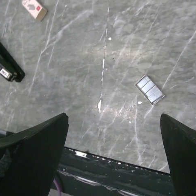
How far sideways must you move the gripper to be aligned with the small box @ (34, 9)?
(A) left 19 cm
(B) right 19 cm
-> A
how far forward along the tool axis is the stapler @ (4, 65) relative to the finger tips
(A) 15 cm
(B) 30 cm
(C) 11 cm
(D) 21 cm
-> D
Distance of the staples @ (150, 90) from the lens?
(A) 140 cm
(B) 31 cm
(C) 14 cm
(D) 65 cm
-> B
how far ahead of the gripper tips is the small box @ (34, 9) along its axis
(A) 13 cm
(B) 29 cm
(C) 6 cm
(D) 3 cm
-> B
